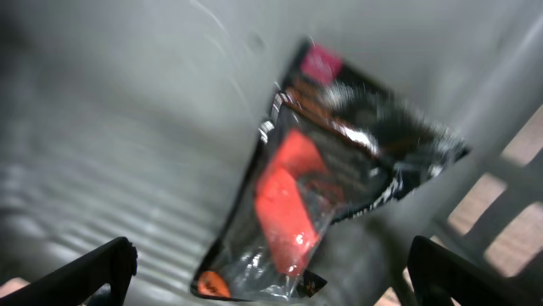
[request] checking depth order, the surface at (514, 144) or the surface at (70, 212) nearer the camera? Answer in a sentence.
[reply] The surface at (514, 144) and the surface at (70, 212) differ in depth, and the closer of them is the surface at (514, 144).
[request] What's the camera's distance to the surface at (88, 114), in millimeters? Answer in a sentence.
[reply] The image puts the surface at (88, 114) at a depth of 145 mm.
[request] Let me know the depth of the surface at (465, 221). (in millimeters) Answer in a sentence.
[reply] Judging by eye, the surface at (465, 221) is 151 mm from the camera.
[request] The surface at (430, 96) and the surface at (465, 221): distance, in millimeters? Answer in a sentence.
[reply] The vector from the surface at (430, 96) to the surface at (465, 221) has a length of 76 mm.
